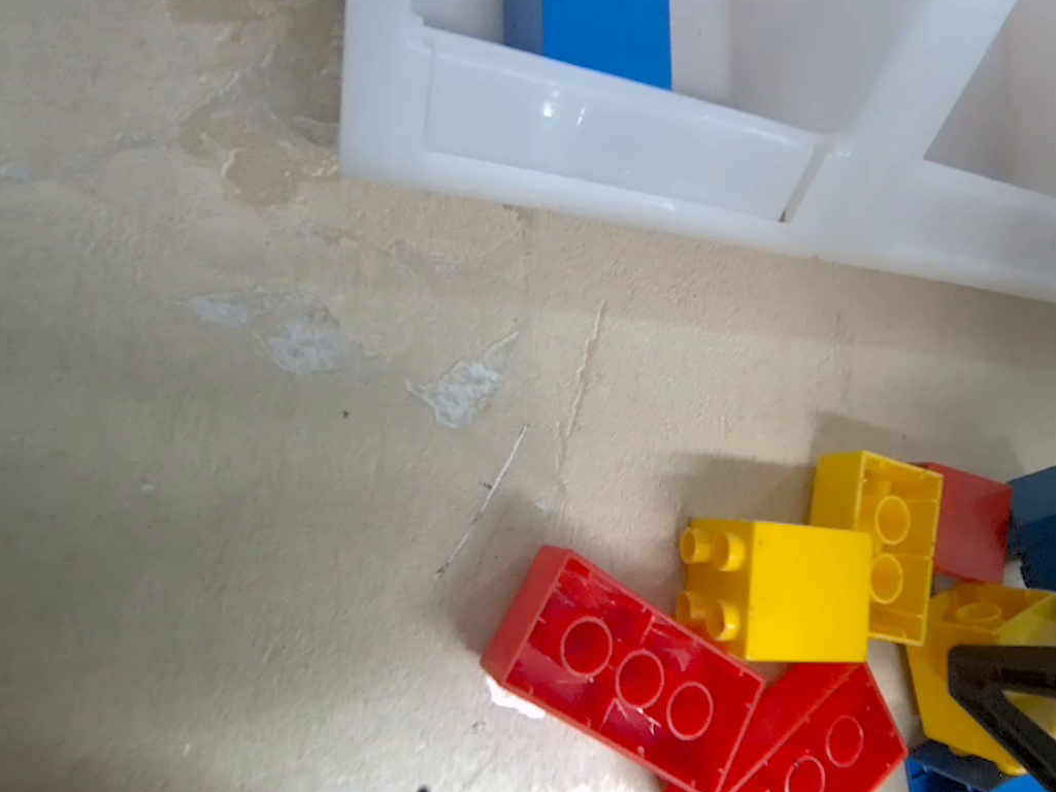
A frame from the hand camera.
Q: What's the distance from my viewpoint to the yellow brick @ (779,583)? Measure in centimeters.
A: 17.5 centimeters
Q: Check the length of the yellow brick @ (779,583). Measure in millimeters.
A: 49 millimeters
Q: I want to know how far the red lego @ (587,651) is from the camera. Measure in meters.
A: 0.166 meters
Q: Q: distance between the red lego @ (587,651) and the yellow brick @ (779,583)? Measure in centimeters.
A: 5.1 centimeters
